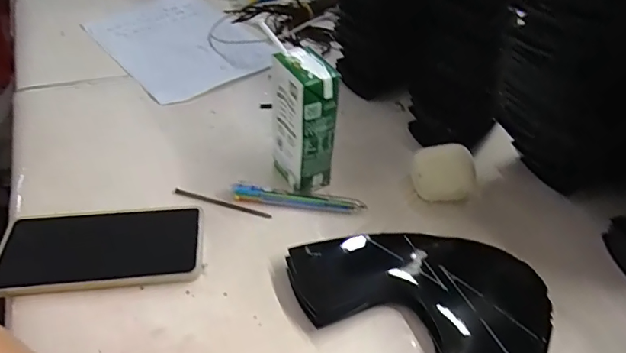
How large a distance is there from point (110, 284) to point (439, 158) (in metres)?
0.318

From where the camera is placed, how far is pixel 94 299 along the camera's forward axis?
0.374 metres

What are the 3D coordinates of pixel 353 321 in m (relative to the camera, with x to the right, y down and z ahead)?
(0.032, 0.114, 0.367)

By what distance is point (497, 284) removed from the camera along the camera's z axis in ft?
1.238

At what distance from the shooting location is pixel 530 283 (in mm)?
378

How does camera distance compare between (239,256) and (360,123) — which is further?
(360,123)

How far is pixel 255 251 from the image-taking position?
409 mm

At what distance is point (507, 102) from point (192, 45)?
45.2 centimetres

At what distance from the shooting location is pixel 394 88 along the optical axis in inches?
22.74

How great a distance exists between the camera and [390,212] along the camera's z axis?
458mm

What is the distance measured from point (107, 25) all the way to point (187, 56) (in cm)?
12.0

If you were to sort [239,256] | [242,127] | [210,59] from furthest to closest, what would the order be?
[210,59] > [242,127] > [239,256]

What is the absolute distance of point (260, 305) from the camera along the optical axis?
0.376m

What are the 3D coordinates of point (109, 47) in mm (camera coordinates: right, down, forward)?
(-299, -189, 686)

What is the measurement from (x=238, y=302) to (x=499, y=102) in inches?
12.05

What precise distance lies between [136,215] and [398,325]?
24.9 centimetres

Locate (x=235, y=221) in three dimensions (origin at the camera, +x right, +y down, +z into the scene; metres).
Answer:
(-0.072, 0.042, 0.434)

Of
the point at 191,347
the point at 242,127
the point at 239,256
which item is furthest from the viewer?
the point at 242,127

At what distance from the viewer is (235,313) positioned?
371mm

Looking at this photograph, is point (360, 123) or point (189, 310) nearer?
point (189, 310)

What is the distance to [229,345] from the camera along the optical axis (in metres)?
0.351

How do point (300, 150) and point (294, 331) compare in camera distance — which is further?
point (300, 150)

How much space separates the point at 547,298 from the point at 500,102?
0.612 ft
